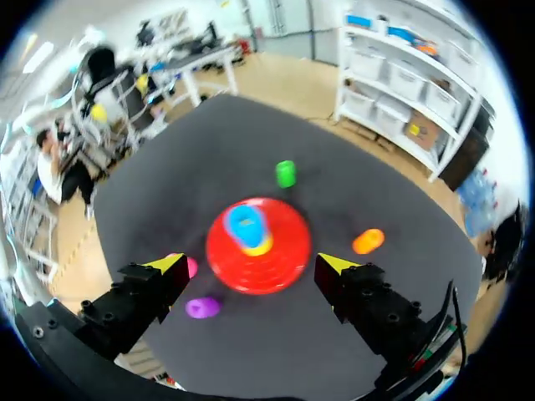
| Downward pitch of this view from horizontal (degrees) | 61 |
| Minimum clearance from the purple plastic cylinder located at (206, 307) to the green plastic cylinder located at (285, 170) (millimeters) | 243 |
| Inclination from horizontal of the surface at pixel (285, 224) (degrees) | 3 |
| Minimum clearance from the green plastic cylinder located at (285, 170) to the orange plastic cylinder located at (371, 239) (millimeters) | 160 |
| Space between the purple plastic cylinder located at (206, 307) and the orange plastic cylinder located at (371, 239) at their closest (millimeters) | 245 |
